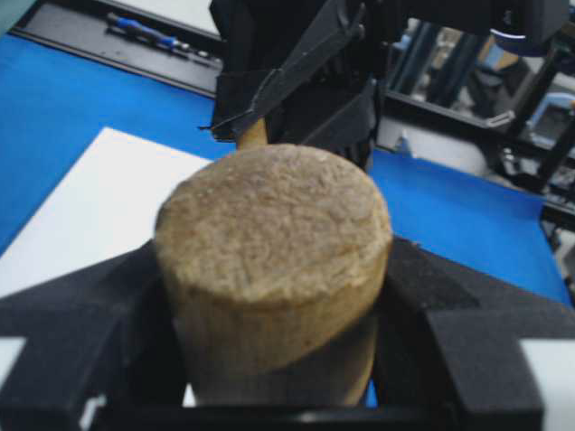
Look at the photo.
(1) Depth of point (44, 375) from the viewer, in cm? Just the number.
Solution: 8.0
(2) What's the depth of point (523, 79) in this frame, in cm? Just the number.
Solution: 287.2
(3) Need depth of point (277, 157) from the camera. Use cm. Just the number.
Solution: 10.4
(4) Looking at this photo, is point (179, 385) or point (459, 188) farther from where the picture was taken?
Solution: point (459, 188)
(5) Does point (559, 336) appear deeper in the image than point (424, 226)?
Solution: No
